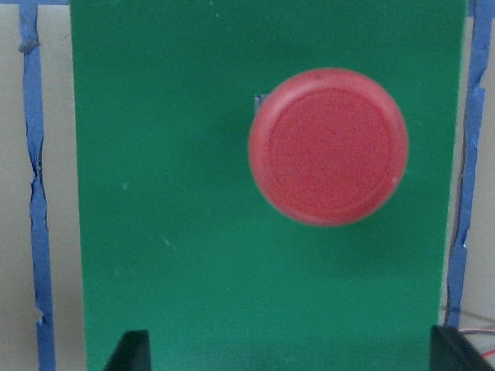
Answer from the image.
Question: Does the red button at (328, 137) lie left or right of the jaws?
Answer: Right.

